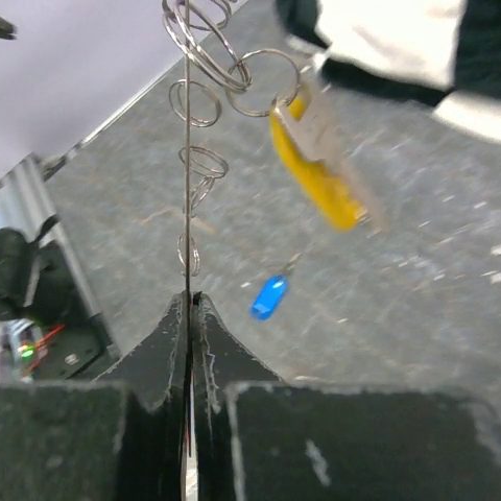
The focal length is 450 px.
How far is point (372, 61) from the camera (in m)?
0.463
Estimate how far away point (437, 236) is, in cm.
40.1
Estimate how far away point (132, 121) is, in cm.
67.0
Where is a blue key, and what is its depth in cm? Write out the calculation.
Position in the image: (273, 291)
Edge pixels: (257, 318), (294, 255)
Apparent span = sqrt((294 - 257)^2 + (318 - 255)^2) = 73 px
Physical span ≈ 7.4 cm
Distance from the camera = focal length * physical span / apparent span = 450 * 7.4 / 73 = 45.6 cm
